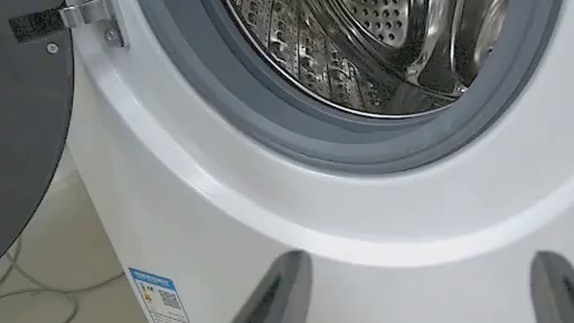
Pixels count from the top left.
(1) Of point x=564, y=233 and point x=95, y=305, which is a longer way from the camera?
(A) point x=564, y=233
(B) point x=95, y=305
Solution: (B) point x=95, y=305
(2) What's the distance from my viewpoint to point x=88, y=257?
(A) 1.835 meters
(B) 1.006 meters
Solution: (B) 1.006 meters
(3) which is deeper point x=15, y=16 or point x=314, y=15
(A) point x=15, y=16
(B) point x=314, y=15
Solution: (B) point x=314, y=15
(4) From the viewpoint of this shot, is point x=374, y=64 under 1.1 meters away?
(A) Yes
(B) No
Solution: (A) Yes
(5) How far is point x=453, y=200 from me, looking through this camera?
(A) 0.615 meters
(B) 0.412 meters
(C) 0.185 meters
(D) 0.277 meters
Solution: (B) 0.412 meters
